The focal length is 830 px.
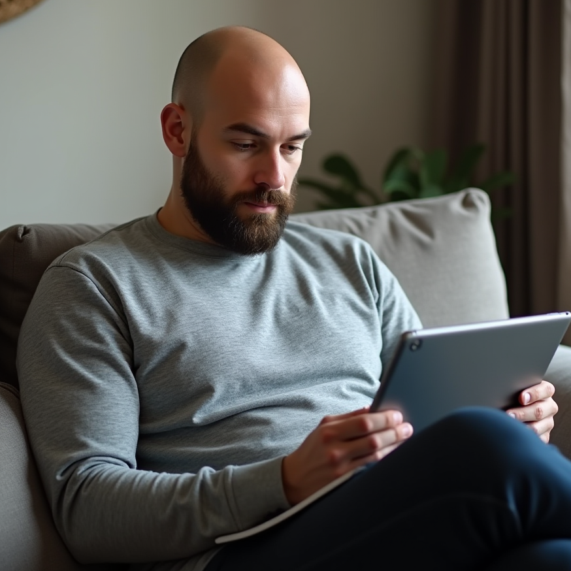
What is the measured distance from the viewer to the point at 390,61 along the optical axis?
8.86 feet

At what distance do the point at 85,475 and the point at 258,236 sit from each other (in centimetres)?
48

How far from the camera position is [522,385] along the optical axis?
115cm

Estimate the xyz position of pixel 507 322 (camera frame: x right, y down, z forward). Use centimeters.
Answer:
(27, 4, 101)

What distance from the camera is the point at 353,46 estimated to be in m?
2.61

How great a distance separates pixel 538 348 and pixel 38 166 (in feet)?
4.72

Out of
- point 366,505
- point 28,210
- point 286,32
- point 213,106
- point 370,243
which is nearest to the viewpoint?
point 366,505

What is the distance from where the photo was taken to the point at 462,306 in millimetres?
1697

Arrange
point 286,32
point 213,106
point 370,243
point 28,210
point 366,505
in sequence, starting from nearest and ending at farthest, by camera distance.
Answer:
point 366,505, point 213,106, point 370,243, point 28,210, point 286,32

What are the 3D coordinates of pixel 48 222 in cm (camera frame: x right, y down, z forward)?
(-62, -16, 215)

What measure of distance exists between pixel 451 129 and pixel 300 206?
0.56 metres

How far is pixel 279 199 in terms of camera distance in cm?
135

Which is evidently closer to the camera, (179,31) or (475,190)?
(475,190)

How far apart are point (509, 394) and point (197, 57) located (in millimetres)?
727

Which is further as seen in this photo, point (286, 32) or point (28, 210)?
point (286, 32)

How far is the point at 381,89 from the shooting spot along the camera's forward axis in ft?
8.87

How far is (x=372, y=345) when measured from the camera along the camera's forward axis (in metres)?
1.39

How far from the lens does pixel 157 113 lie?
7.33 feet

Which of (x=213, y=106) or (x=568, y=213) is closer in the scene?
(x=213, y=106)

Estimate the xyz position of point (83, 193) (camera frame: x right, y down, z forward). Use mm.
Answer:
(-532, -243, 2173)

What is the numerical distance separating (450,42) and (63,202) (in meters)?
1.33

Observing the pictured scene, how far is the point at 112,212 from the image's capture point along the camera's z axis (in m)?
2.23

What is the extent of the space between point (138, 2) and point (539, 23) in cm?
114
